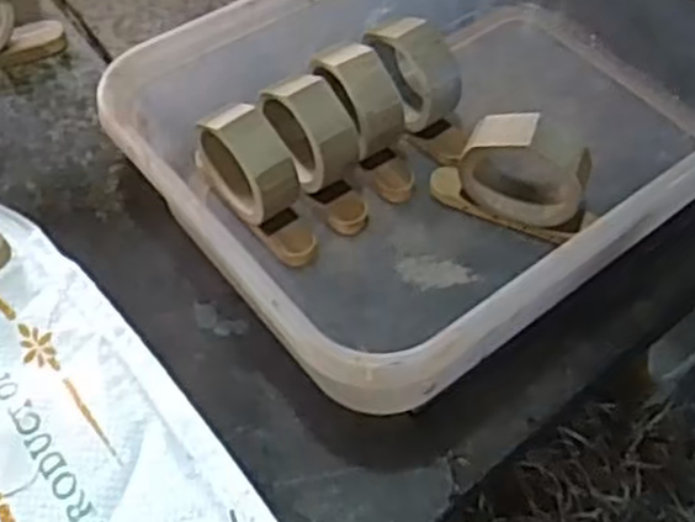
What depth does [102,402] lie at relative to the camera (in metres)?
0.448

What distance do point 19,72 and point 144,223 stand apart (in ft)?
0.544

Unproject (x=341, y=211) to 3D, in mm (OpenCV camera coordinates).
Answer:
(-3, -30, 519)

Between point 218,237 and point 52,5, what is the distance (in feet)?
1.097

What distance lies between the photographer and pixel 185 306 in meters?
0.496

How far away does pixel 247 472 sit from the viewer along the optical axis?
17.32 inches

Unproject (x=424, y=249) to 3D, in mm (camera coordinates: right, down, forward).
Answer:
(45, -7, 515)

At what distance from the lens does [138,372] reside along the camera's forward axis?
0.461m

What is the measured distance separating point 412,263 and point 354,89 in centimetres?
10.4

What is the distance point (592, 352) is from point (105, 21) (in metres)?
0.413

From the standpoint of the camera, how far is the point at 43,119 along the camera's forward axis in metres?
0.583

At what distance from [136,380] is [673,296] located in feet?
0.983

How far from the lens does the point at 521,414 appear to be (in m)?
0.461

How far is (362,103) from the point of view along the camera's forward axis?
498 mm

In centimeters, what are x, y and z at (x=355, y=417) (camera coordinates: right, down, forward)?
(0.5, 7.7, 45.7)

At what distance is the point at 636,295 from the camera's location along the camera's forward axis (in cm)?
50.0

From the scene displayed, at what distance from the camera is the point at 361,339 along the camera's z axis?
484 mm

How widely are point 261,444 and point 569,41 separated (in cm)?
36.7
